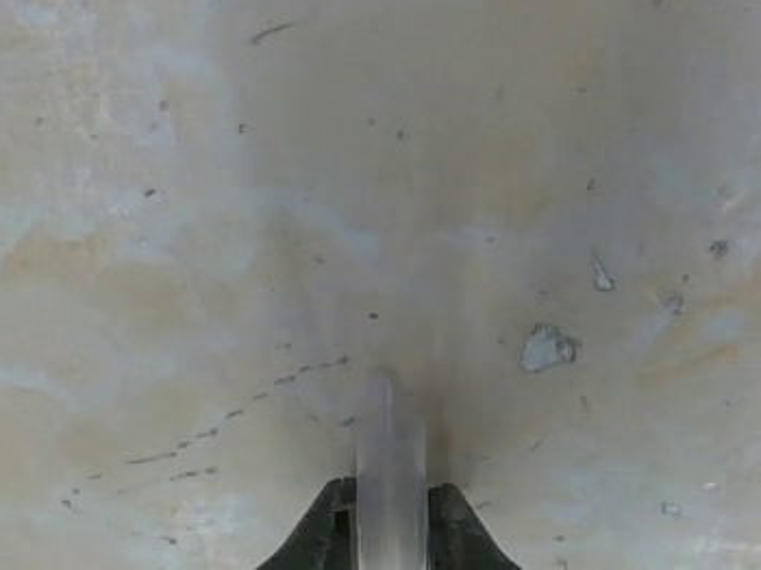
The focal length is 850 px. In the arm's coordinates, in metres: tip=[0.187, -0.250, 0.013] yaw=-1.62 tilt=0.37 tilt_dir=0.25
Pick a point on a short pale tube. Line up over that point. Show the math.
Short pale tube: at (394, 449)
Spot straight below the gripper: (396, 498)
Offset right in the picture ≈ 0.000 m
Offset up in the picture ≈ 0.010 m
Picture right, in the arm's axes = (cos(yaw), sin(yaw)) = (cos(-1.62), sin(-1.62)) = (-0.049, -0.999)
Picture up, in the arm's axes = (-sin(yaw), cos(yaw)) = (0.999, -0.049)
Move = offset right × picture right + offset up × picture up = 0.000 × (-0.049, -0.999) + 0.010 × (0.999, -0.049) = (0.010, 0.000) m
Target = tip + move = (0.187, -0.250) + (0.010, 0.000) = (0.197, -0.250) m
Length of the move = √(0.010² + 0.000²) = 0.010 m
Lined up before the move (within 0.02 m)? 0.010 < 0.02, so yes
